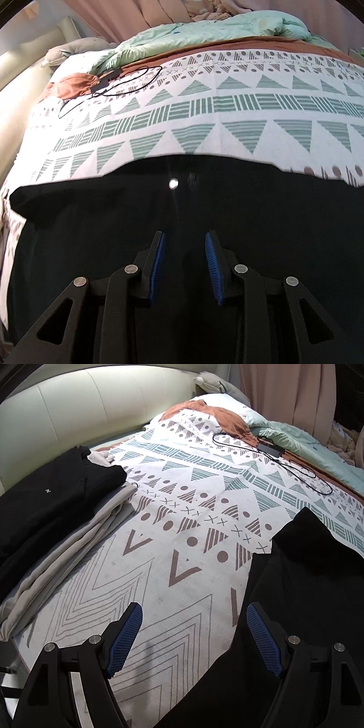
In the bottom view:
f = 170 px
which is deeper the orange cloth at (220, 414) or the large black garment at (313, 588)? Comparing the orange cloth at (220, 414) with the large black garment at (313, 588), the object at greater depth is the orange cloth.
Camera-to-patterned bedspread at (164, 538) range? The patterned bedspread at (164, 538) appears at a camera distance of 238mm.
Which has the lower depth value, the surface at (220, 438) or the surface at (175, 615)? In the depth comparison of the surface at (220, 438) and the surface at (175, 615), the closer one is the surface at (175, 615).
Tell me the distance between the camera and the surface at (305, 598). Measured from the camera, the surface at (305, 598) is 158mm away.
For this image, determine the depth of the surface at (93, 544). In camera coordinates, the surface at (93, 544) has a depth of 214mm.
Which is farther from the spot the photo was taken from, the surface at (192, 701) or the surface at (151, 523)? Comparing the surface at (192, 701) with the surface at (151, 523), the object at greater depth is the surface at (151, 523).
